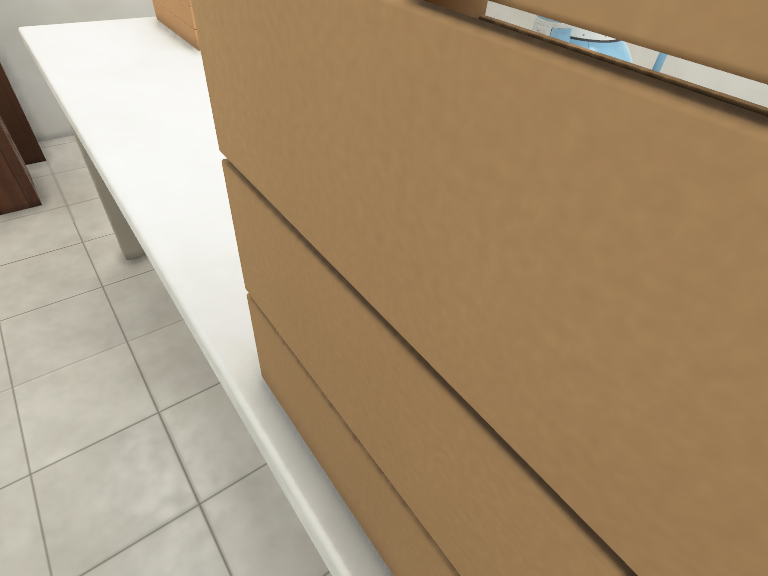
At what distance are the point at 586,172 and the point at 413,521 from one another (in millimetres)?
224

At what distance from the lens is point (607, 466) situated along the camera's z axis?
119 mm

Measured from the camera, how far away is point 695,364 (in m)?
0.090

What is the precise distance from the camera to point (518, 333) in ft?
0.417

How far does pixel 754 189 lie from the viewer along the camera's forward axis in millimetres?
71

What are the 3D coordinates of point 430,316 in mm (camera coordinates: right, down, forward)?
(17, 10, 161)

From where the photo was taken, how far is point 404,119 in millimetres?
132

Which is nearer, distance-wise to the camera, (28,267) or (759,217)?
(759,217)

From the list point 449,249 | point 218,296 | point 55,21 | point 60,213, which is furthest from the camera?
point 55,21

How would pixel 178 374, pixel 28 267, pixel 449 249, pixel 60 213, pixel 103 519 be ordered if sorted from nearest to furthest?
pixel 449 249 < pixel 103 519 < pixel 178 374 < pixel 28 267 < pixel 60 213

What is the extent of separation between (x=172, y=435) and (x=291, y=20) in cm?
125.2

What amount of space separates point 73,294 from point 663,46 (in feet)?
6.003

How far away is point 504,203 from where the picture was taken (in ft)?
0.373

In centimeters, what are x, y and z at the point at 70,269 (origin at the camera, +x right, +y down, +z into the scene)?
(-112.7, -6.6, 162.2)

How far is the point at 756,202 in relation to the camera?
72 mm

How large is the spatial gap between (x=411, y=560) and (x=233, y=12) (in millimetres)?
314

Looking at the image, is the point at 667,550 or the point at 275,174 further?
the point at 275,174

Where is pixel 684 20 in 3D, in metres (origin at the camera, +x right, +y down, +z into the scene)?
(0.047, -0.042, 0.070)

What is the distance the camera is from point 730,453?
9.1cm

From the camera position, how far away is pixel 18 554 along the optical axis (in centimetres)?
96.9

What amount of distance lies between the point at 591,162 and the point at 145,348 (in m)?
1.528

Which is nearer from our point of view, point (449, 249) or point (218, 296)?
point (449, 249)

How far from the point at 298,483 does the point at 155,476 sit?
0.930 metres
